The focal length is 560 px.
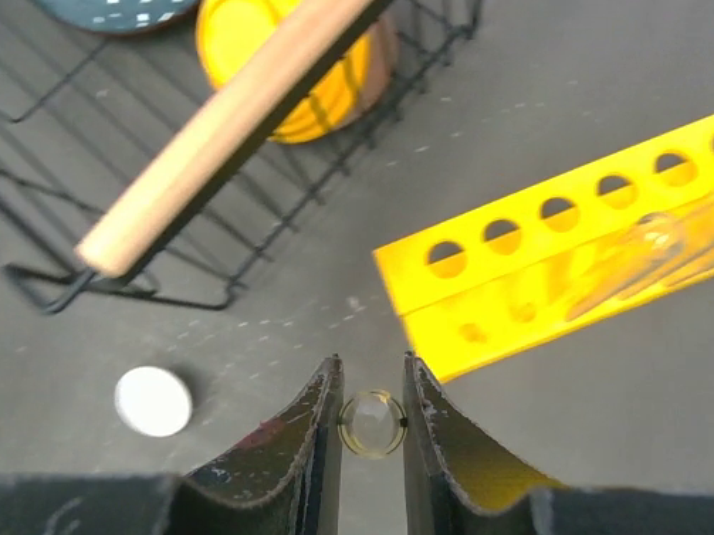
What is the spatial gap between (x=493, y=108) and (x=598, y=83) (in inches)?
3.01

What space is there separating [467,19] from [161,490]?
44.3cm

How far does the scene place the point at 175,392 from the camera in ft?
1.249

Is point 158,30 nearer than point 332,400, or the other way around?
point 332,400

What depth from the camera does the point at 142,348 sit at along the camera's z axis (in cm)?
41.2

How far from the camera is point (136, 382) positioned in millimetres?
385

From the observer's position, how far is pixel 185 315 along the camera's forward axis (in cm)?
41.2

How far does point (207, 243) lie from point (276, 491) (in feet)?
1.219

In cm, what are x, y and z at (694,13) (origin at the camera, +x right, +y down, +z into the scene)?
(24.3, -18.3, 39.1)

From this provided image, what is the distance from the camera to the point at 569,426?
1.141 feet

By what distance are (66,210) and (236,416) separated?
0.703 feet

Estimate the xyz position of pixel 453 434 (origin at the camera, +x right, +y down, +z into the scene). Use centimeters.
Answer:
(1.6, 2.8, 9.1)

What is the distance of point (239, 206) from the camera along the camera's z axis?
1.373ft

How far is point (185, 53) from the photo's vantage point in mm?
446

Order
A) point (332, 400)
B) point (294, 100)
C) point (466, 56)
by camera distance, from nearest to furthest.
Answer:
point (332, 400), point (294, 100), point (466, 56)

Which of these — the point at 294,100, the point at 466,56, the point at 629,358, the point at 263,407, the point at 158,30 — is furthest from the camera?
the point at 158,30

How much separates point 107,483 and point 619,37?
1.486 feet

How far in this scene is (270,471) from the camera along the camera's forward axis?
7.6cm

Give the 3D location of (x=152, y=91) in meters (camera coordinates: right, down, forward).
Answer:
(-0.158, -0.136, 0.445)

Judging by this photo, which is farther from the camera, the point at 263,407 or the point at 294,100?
the point at 263,407

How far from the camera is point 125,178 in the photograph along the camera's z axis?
44.3 cm

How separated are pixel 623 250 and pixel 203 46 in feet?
0.914

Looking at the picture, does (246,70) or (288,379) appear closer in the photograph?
(246,70)
